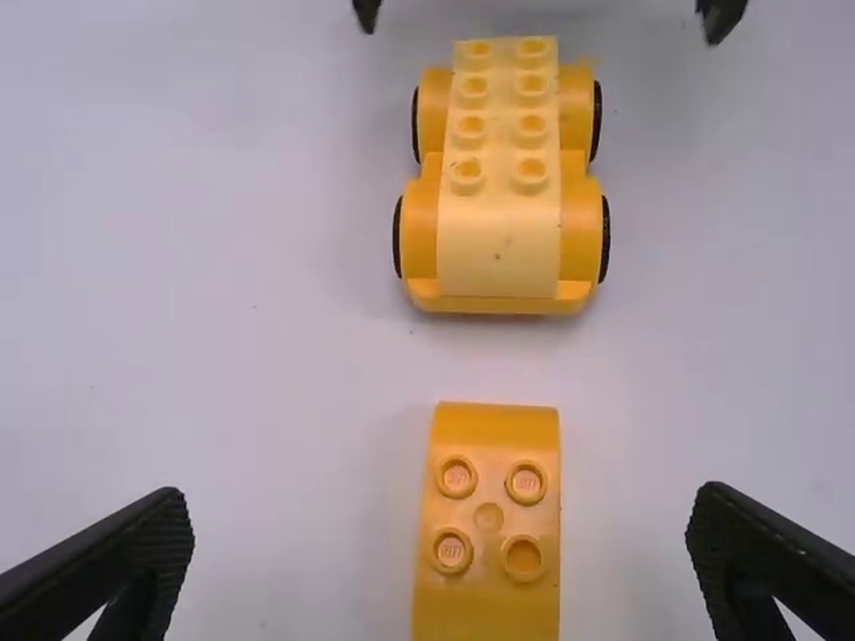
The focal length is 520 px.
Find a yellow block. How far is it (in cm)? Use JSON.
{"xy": [488, 568], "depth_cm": 11.0}
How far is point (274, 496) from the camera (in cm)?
14.5
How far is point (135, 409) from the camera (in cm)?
16.1
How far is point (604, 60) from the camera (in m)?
0.21
